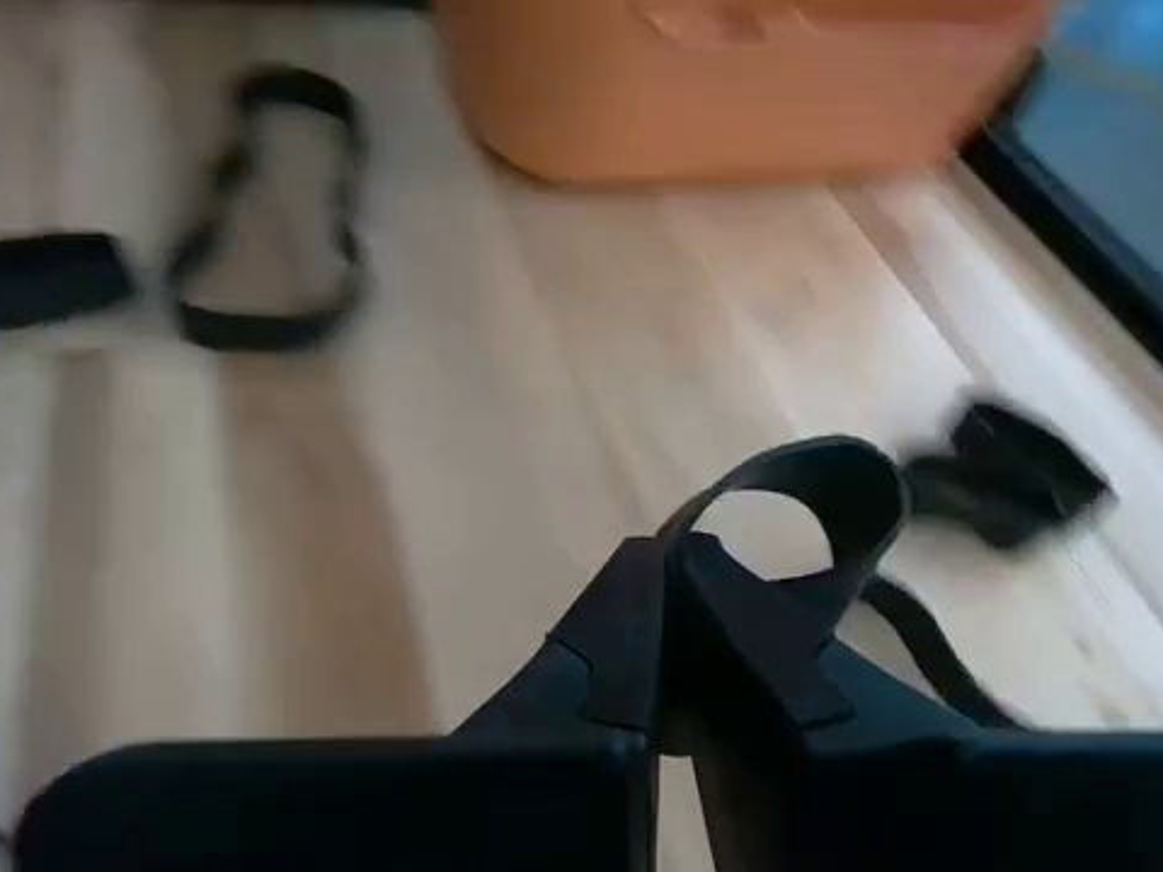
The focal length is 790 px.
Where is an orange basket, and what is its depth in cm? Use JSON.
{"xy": [616, 88], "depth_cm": 28.1}
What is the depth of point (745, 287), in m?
0.31
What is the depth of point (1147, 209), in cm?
222.5
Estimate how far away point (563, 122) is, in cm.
29.5
